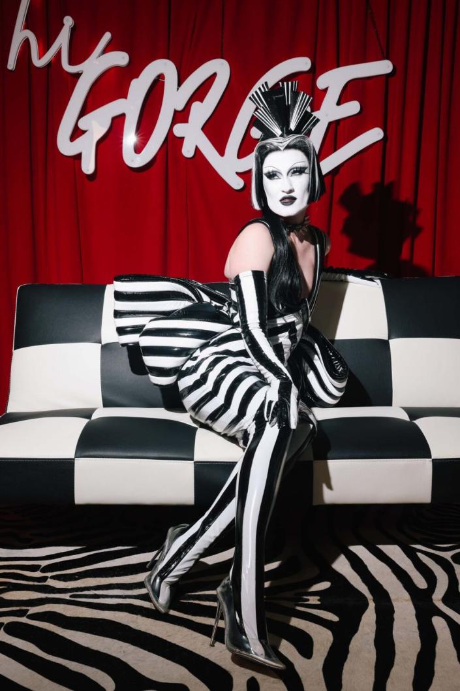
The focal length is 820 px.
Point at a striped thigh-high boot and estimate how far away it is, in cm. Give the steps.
Pixel: (256, 525)
Endpoints: (252, 647), (262, 417)
Size in pixels = sqrt((262 - 252)**2 + (647 - 417)**2) = 230 px
Real size ~ 51.5 cm
Distance from the camera = focal length * real size / size in pixels = 820 * 51.5 / 230 = 183.6 cm
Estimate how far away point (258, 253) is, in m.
2.118
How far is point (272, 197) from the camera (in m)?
2.218
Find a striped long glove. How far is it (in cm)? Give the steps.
Pixel: (263, 348)
Endpoints: (243, 271), (291, 428)
Size in pixels = sqrt((291 - 243)**2 + (428 - 271)**2) = 164 px
Real size ~ 40.8 cm
Distance from the camera = focal length * real size / size in pixels = 820 * 40.8 / 164 = 204.0 cm
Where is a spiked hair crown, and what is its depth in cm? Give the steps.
Pixel: (282, 110)
Endpoints: (249, 97), (316, 123)
Size in pixels = sqrt((316 - 249)**2 + (123 - 97)**2) = 72 px
Real size ~ 19.3 cm
Distance from the camera = focal length * real size / size in pixels = 820 * 19.3 / 72 = 219.8 cm
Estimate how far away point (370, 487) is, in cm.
209.7
